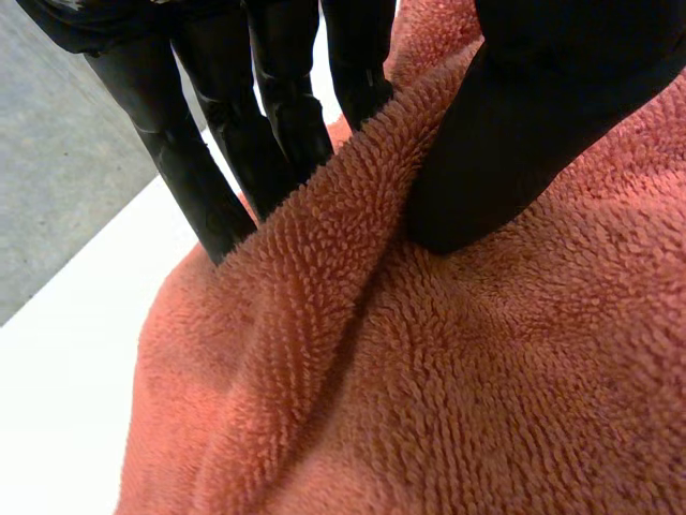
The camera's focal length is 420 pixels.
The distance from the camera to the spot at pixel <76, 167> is 0.508 metres.
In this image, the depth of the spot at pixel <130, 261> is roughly 0.401 metres.
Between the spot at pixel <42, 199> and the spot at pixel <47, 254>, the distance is 0.066 metres.
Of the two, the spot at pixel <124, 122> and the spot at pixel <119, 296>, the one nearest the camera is the spot at pixel <119, 296>.
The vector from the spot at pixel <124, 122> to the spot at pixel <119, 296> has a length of 0.285 metres.
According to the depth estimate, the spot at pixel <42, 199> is 0.489 metres from the camera.
